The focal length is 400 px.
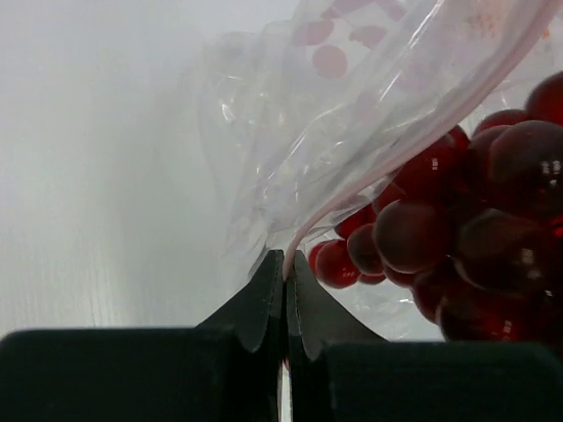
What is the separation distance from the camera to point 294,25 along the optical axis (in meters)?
0.322

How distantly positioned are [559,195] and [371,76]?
0.893 feet

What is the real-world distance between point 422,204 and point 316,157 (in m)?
0.202

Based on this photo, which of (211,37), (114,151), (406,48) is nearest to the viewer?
(114,151)

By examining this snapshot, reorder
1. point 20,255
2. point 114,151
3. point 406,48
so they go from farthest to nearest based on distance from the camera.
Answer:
point 406,48, point 114,151, point 20,255

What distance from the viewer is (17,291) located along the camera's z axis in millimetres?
233

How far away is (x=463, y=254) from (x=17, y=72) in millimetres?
279

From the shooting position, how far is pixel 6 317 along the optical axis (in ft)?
0.750

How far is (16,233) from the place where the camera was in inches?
9.33

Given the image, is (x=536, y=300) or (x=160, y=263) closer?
(x=536, y=300)

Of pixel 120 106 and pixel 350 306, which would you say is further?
pixel 350 306

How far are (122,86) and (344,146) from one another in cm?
16.6

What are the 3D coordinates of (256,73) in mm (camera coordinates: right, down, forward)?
(-19, -105, 305)

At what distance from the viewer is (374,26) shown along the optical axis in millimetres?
346

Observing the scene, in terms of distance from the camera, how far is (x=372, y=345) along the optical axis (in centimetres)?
3.4

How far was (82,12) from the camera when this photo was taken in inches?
10.59

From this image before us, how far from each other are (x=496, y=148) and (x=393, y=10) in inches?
12.31

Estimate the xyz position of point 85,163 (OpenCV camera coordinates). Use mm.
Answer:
(-126, -31, 255)

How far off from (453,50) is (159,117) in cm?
27.5

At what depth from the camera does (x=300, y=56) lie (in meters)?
0.318

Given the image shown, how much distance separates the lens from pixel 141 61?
277mm

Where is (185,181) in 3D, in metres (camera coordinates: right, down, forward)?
(-0.066, -0.020, 0.275)
